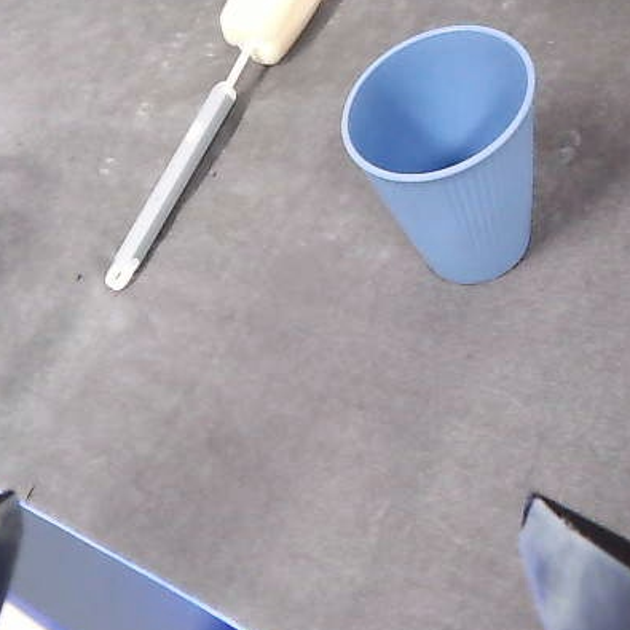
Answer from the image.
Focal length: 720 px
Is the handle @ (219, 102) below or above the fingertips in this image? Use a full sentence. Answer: The handle @ (219, 102) appears above the fingertips in the image.
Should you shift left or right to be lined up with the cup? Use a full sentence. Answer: Relative to the gripper, the cup is on the right.
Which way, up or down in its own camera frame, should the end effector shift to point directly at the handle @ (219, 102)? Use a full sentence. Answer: For pointing at the handle, the required shift in the wrist image is up.
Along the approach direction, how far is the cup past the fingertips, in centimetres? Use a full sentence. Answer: The cup lies ahead of the gripper tips, along the gripper axis, by 26.6cm.
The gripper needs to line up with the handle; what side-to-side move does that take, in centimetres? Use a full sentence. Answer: To line the gripper up with the handle, it needs to move 3.9cm to the left.
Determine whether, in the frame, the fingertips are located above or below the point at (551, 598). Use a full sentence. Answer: In the frame, the fingertips are above the point at (551, 598).
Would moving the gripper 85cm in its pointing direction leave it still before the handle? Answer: no
